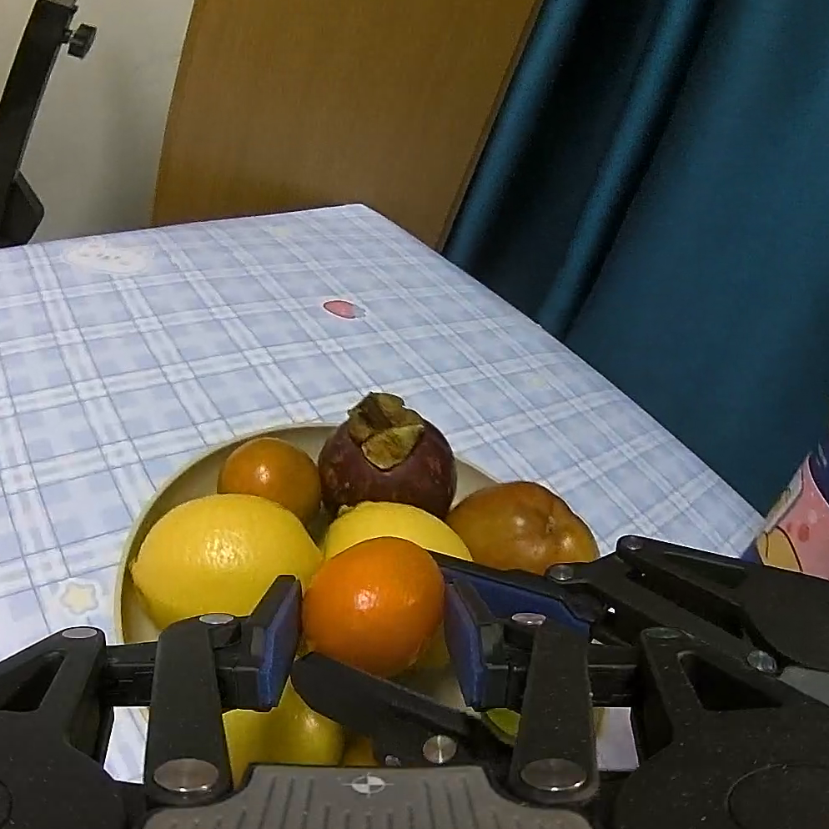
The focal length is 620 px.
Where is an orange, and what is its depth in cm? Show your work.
Location: (374, 600)
Edge pixels: (315, 575), (436, 628)
Size in the image = sqrt((436 - 315)**2 + (628 - 575)**2) = 132 px
Real size ~ 3.2 cm
Distance = focal length * real size / size in the image = 620 * 3.2 / 132 = 15.0 cm
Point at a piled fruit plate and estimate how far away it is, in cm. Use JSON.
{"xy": [290, 479], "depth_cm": 22.9}
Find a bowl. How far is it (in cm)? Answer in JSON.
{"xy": [128, 615], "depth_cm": 18.7}
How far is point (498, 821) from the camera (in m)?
0.053
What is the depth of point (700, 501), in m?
0.389
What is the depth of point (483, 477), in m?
0.290
